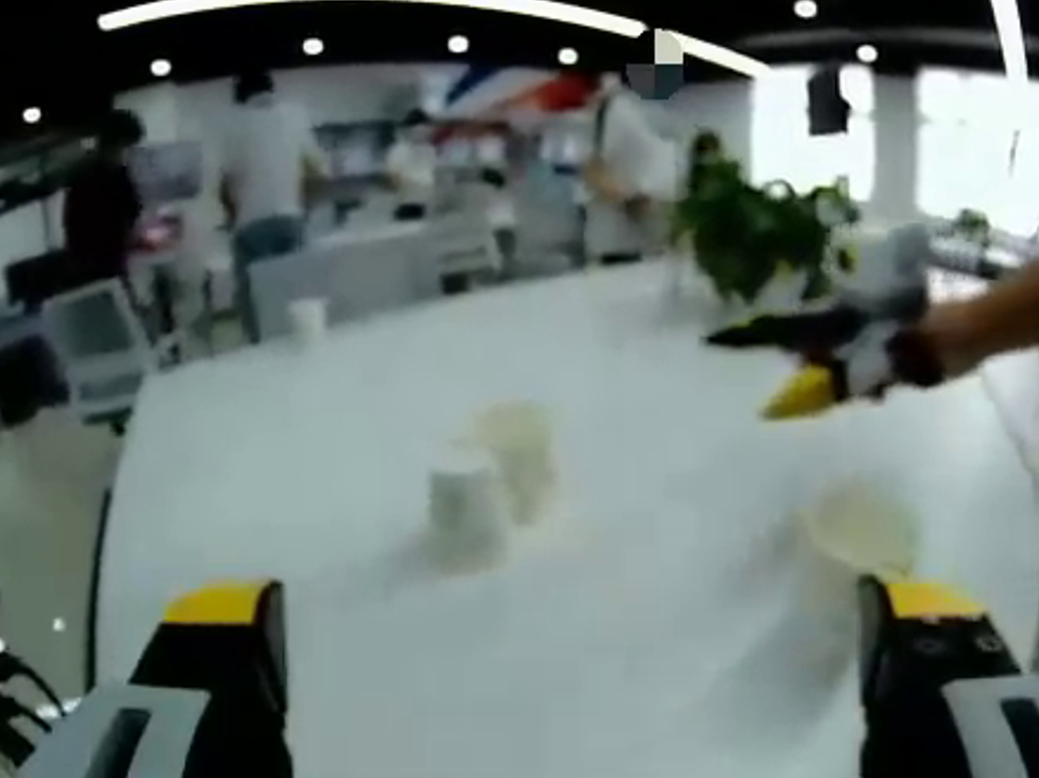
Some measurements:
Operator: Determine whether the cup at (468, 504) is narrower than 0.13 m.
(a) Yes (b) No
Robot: a
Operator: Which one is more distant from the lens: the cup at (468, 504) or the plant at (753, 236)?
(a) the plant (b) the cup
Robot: a
